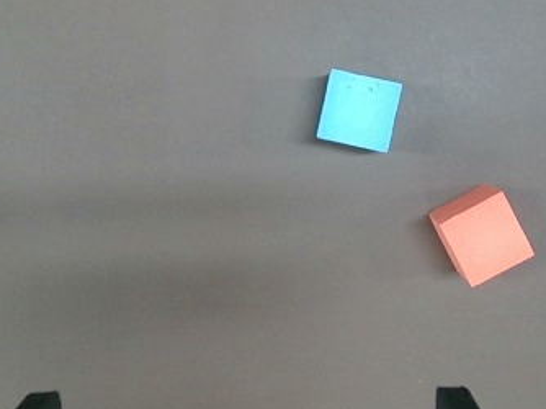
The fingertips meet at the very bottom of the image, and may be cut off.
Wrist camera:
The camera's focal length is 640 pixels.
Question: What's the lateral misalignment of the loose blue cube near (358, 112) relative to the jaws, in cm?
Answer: Right by 7.0 cm.

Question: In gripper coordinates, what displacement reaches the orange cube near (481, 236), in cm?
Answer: Right by 17.5 cm; down by 4.0 cm; forward by 36.9 cm.

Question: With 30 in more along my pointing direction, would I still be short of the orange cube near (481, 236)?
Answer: No.

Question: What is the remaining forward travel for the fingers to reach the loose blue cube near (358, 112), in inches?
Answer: 14.7 in.

